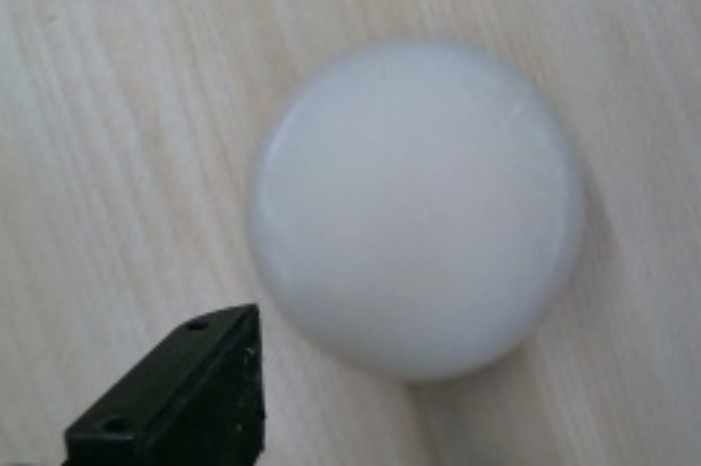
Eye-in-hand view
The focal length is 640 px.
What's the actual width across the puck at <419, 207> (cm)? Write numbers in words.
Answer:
Six centimetres.
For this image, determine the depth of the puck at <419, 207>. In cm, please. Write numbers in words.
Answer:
Twelve centimetres.
